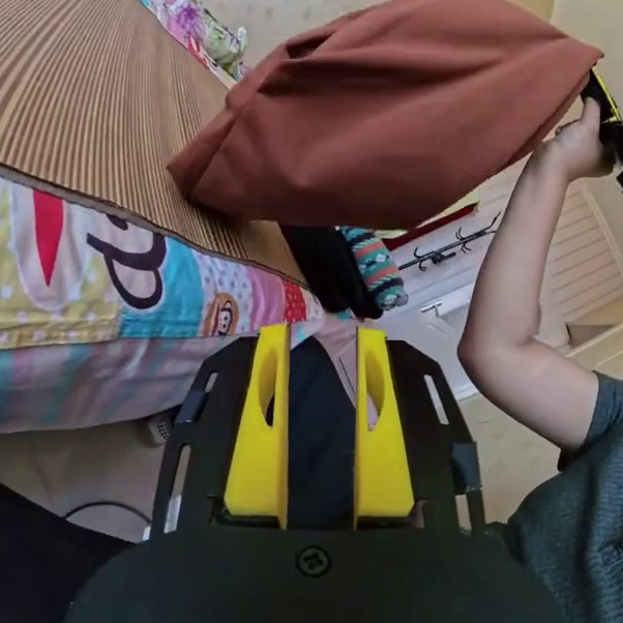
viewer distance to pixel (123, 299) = 24.6 cm.
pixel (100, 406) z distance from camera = 29.6 cm.
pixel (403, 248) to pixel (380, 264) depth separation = 174.5 cm.
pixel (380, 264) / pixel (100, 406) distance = 96.7 cm.
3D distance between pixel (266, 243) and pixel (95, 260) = 38.2 cm.
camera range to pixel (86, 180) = 22.6 cm.
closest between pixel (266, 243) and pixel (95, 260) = Pixel (95, 260).
